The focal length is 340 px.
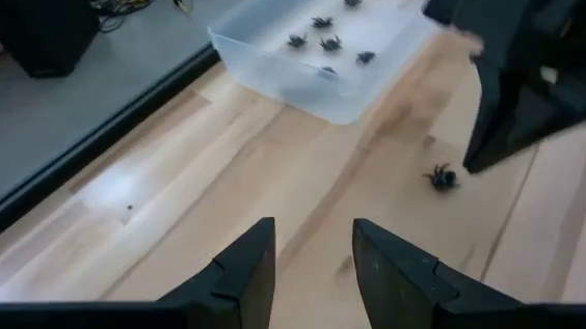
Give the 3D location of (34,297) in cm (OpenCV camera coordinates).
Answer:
(-20.6, 10.6, 25.7)

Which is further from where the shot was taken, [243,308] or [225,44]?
[225,44]

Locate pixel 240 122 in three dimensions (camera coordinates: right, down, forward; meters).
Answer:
(-0.056, -0.044, 0.359)

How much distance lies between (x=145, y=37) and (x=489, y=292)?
99.62 inches

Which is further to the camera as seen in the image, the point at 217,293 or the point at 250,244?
the point at 250,244

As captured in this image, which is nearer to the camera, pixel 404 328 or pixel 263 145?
pixel 404 328

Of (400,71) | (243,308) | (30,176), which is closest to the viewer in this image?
(243,308)

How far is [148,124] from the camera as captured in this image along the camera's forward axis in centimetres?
37.3

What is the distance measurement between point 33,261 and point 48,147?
5.657ft

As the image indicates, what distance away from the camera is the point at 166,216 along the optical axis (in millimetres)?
294

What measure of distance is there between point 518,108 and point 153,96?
1.133 ft

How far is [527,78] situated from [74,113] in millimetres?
2099

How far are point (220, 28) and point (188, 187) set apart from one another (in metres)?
0.182

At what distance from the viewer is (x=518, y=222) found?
10.10 inches

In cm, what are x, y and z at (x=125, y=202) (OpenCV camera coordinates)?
(-15.7, 3.6, 30.8)

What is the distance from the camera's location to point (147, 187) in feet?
1.040

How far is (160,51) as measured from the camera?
2.093 meters

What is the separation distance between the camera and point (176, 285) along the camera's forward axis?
25.2 centimetres

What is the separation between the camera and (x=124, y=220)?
0.295 m

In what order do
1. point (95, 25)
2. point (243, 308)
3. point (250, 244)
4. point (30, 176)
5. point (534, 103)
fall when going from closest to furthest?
point (243, 308)
point (250, 244)
point (534, 103)
point (30, 176)
point (95, 25)

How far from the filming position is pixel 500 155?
0.727ft

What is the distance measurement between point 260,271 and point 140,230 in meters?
0.251

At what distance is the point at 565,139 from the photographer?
301mm
